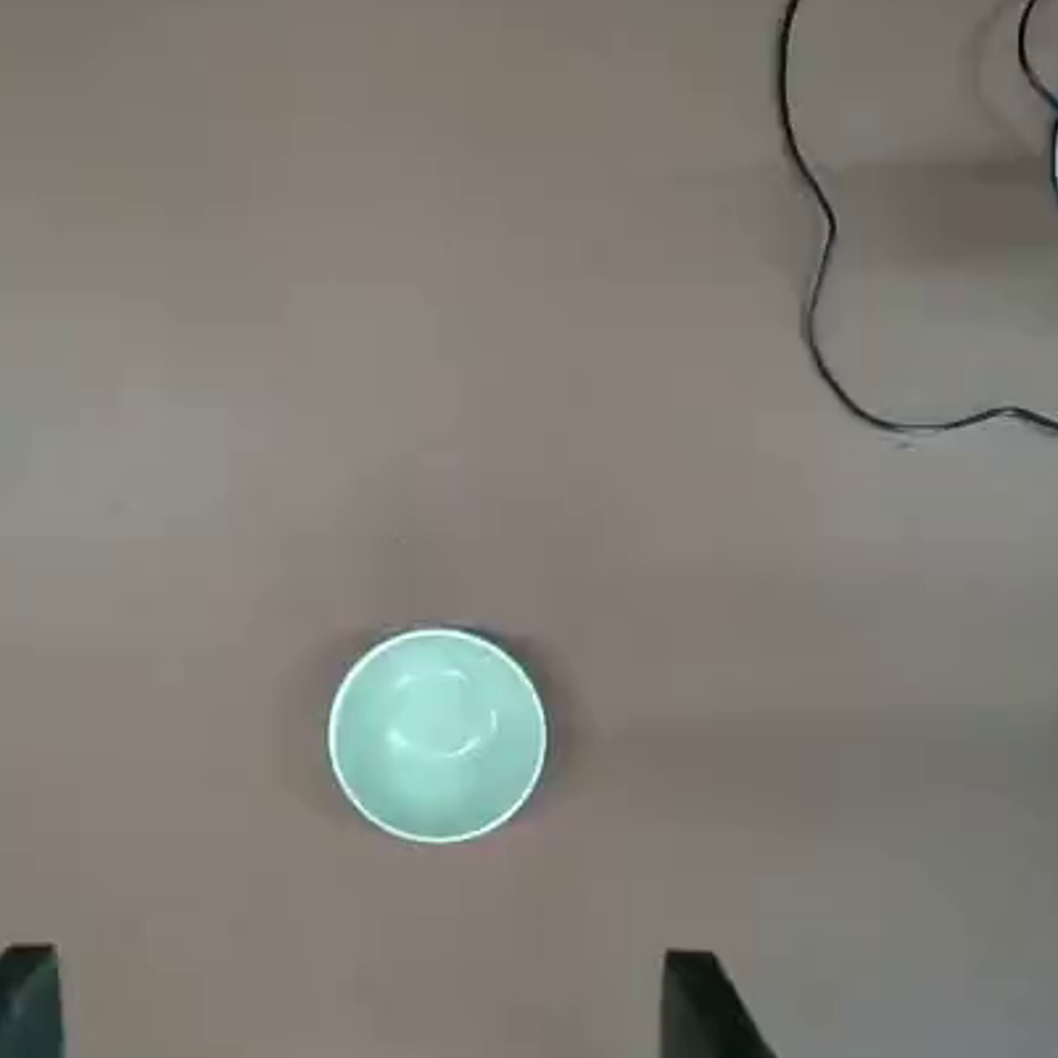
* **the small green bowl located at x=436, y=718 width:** 12.4 cm.
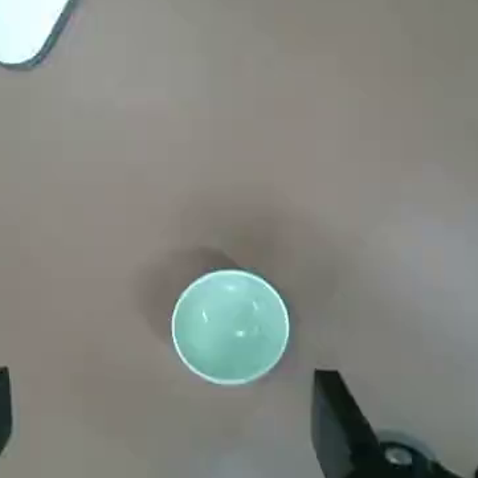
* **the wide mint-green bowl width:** 12.2 cm.
